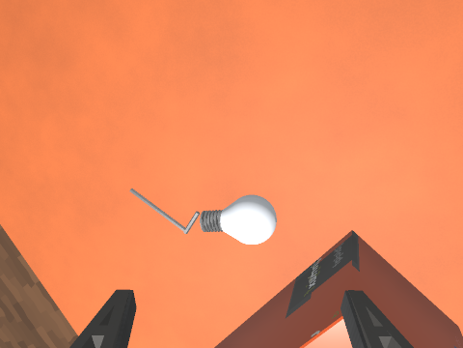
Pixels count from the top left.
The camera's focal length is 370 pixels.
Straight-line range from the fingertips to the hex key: 15.3 cm.
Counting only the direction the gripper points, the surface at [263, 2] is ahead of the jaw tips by 15.1 cm.
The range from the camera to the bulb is 21.4 cm.
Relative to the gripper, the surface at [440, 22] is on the right.
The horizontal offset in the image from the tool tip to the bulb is 0.6 cm right.
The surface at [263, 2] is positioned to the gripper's right.
